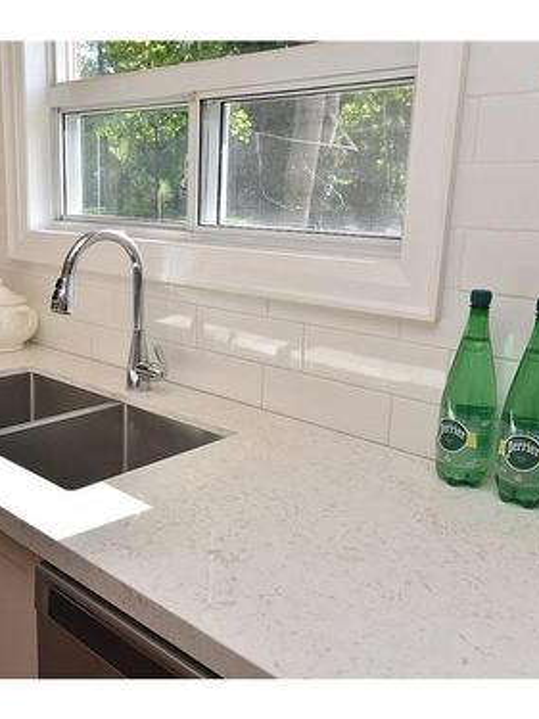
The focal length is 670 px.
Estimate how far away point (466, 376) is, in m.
1.004
